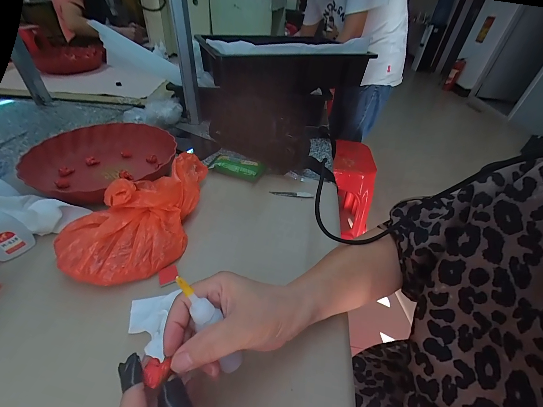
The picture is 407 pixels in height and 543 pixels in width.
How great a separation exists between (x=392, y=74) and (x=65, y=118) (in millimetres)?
1245

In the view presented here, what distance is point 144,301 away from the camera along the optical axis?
0.284m

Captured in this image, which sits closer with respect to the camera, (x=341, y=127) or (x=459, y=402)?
(x=459, y=402)

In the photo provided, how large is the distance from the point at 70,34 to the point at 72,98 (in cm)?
109.7

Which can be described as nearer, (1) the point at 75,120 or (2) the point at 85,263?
(2) the point at 85,263

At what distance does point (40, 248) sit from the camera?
35.4 centimetres

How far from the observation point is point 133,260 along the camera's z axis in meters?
0.297

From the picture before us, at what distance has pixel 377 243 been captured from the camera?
0.303 metres

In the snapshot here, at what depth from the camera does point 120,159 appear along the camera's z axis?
0.517 meters

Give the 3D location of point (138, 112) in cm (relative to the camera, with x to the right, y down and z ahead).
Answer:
(-34.9, -23.9, 63.7)

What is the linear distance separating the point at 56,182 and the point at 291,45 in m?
0.576

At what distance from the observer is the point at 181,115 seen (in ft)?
2.216

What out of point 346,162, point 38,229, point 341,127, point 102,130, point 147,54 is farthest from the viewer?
point 341,127

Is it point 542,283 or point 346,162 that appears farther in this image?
point 346,162

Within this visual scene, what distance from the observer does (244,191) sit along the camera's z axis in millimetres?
450

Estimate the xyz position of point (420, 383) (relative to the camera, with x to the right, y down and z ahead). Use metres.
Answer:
(0.139, 0.167, 0.226)

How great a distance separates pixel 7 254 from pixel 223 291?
0.322 metres

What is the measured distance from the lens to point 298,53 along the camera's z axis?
627 millimetres

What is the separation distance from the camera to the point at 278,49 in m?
0.599

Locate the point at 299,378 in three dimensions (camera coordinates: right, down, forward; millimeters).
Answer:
(29, 181, 251)

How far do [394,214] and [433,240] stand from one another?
0.074 meters

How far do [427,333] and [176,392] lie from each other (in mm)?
228

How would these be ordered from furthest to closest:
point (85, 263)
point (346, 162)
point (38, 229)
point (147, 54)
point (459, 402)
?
point (346, 162) → point (147, 54) → point (38, 229) → point (85, 263) → point (459, 402)
